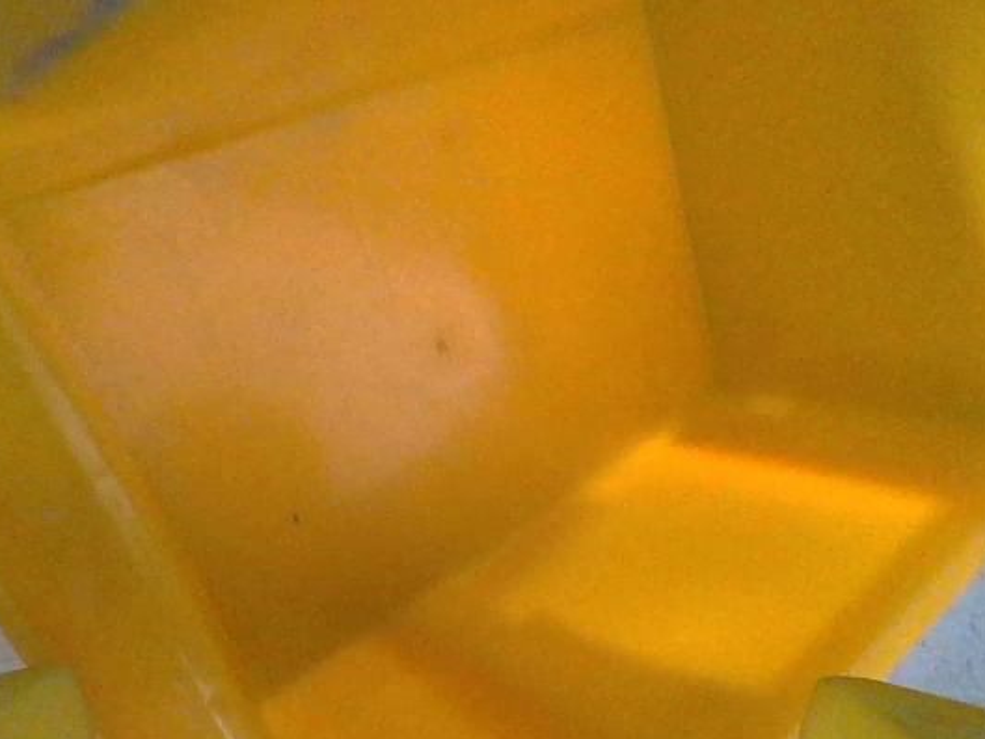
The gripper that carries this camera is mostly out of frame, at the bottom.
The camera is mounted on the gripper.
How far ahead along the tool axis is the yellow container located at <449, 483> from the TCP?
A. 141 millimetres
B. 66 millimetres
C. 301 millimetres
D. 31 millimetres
B
